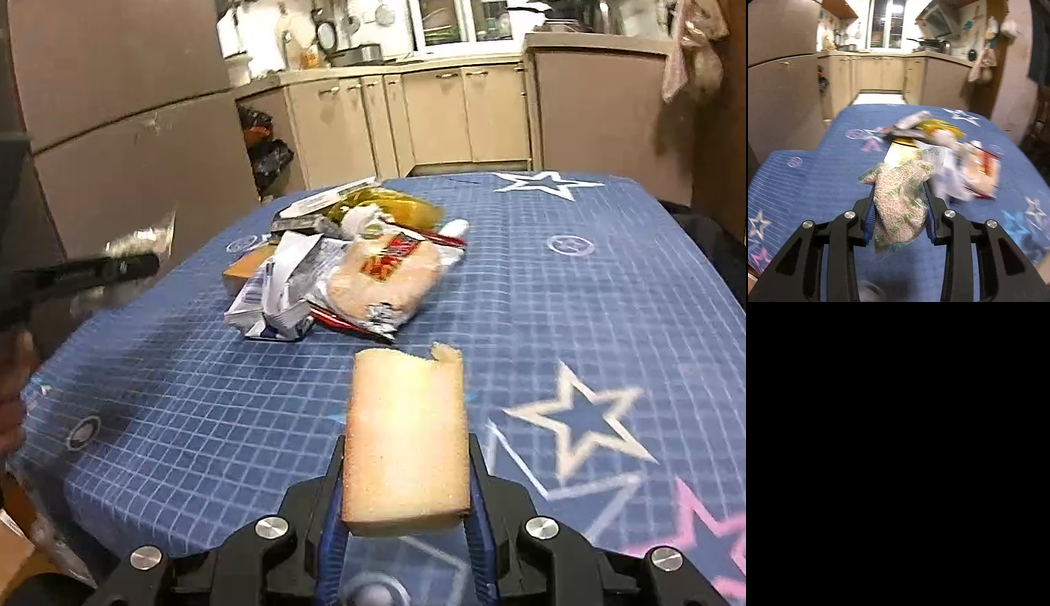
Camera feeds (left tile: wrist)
- What's the range from the camera to the table at (615,317)? Answer in centimetres.
= 25.1
- farther from camera: the yellow sponge at (409,431) than the spot at (111,459)?
= no
- What is the distance between the camera and the fridge at (119,76)? Answer in centimetres.
= 65.5
- Which one is deeper in the image, the spot at (166,246) or the spot at (557,543)?
= spot at (166,246)
- the spot at (206,548) further from lens than the spot at (506,396)
= no
- Which lies at a shorter distance from the camera: the spot at (239,283) or the spot at (377,164)?
= spot at (239,283)
- Based on this photo, what's the distance between the table at (615,317) and the fridge at (119,76)? Answer in centimetres.
= 92.1
